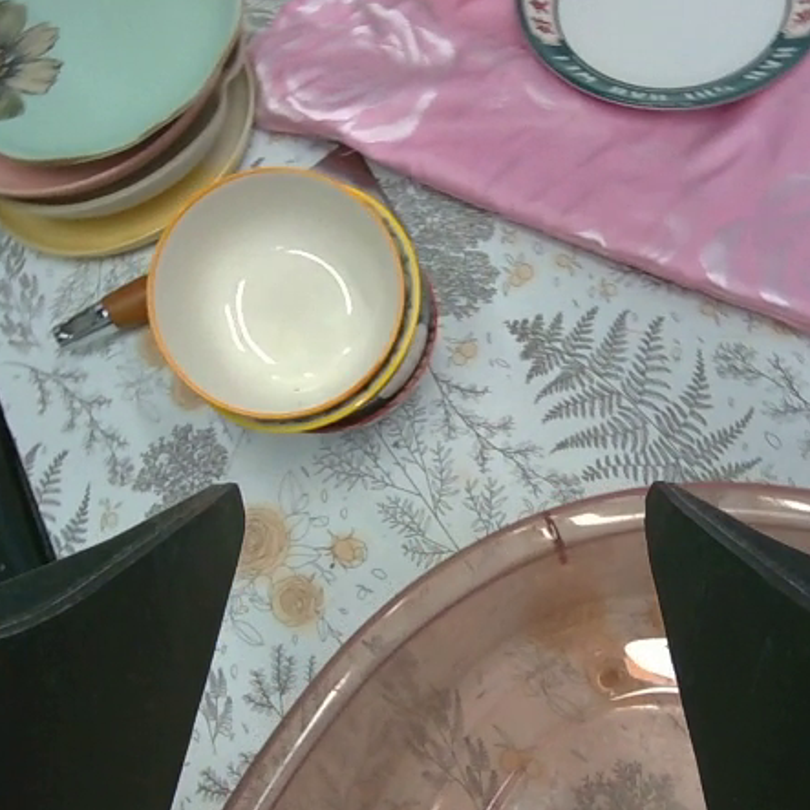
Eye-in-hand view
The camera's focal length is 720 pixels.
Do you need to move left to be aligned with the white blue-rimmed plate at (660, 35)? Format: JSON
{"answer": false}

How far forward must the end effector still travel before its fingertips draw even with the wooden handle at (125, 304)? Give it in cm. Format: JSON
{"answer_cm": 24.7}

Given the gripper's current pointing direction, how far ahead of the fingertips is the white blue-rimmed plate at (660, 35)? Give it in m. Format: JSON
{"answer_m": 0.402}

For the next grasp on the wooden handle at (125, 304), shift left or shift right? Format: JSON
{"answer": "left"}

